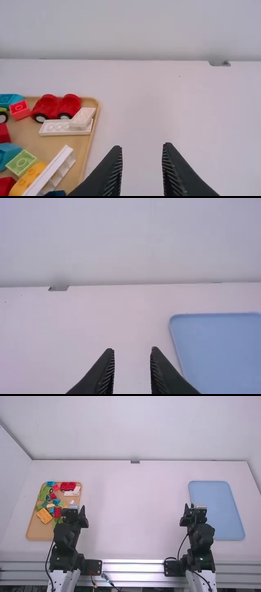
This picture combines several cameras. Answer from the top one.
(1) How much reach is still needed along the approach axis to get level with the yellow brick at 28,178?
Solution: 0.101 metres
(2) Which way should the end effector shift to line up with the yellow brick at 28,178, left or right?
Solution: Left
